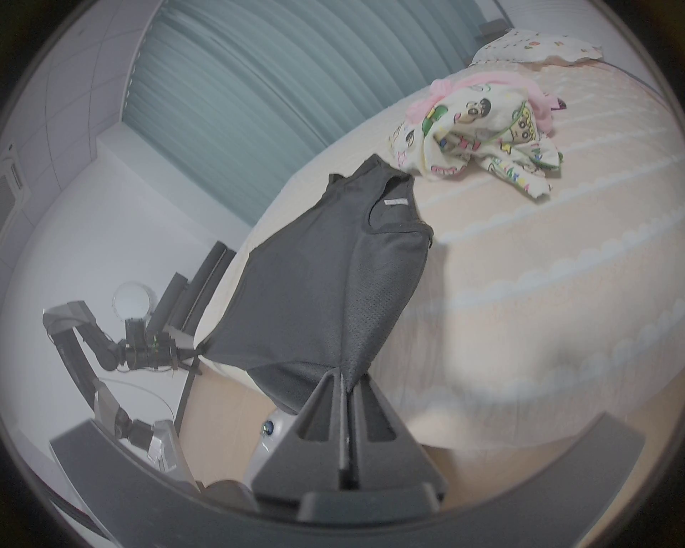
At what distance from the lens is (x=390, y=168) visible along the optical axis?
1.017ft

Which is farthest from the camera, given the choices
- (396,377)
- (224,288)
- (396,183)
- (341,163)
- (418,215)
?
(224,288)

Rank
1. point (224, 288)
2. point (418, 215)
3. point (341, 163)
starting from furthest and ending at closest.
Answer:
point (224, 288) → point (341, 163) → point (418, 215)

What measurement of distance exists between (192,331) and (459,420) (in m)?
2.37

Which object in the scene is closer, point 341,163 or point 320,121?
point 341,163

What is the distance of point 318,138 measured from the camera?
4.631 ft

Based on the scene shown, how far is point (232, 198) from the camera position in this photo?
2182mm

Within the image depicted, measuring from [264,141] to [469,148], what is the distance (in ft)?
6.46

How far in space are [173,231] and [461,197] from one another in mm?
2742

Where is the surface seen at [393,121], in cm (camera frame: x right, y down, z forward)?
(20.2, -60.3, 58.9)

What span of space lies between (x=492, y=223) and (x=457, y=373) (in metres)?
0.15

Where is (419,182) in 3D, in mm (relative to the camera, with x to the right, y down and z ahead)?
(123, -146, 266)

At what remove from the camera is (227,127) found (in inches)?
53.36

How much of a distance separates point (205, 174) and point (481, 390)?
2861 millimetres

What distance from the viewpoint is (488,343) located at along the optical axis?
10.8 cm

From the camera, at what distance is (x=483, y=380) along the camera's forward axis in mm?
97

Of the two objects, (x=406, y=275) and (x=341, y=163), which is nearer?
(x=406, y=275)

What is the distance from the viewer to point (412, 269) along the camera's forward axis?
0.461 ft

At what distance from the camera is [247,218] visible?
98.50 inches

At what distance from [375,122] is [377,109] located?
616 mm

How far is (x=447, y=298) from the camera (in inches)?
5.83

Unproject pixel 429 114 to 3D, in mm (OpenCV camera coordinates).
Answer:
(110, -201, 175)

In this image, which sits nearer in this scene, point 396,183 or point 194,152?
point 396,183
